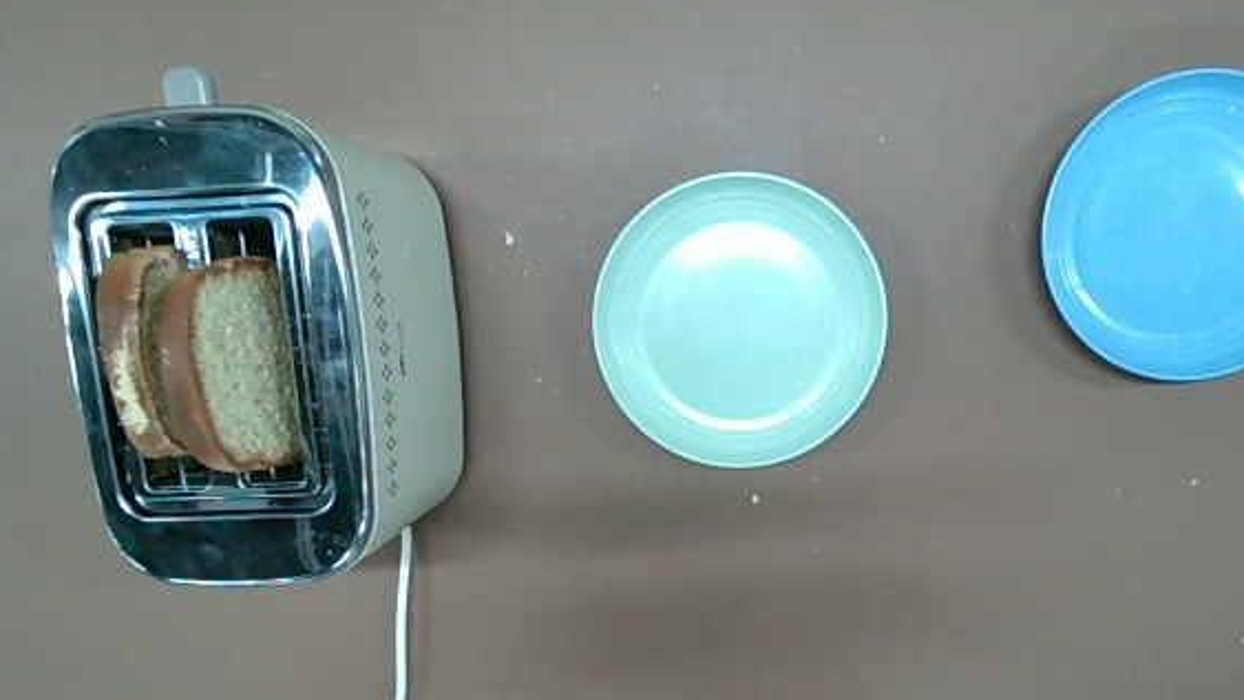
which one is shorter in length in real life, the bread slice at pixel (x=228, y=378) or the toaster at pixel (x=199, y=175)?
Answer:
bread slice
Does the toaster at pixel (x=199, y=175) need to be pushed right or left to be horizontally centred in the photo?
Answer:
right
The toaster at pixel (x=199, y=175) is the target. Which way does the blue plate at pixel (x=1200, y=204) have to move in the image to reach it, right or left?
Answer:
left
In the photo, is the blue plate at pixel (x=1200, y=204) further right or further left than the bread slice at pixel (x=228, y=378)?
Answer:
right
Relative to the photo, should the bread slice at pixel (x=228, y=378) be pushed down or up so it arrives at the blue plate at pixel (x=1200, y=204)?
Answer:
up
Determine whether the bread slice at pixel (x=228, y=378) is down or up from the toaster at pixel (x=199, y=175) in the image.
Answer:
down
